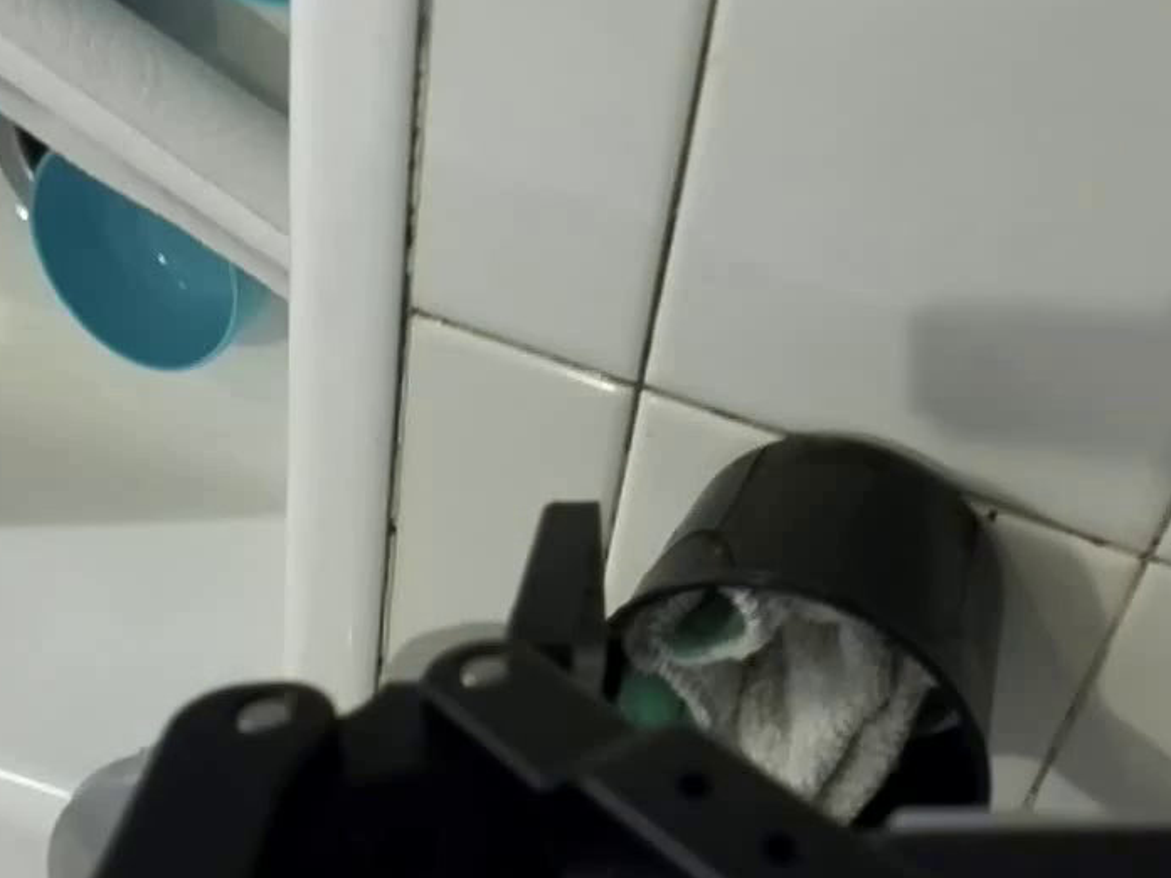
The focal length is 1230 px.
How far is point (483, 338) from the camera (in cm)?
27.7
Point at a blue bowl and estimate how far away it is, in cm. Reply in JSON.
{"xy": [152, 288], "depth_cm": 52.8}
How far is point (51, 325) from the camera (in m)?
0.591
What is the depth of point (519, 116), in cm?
24.9
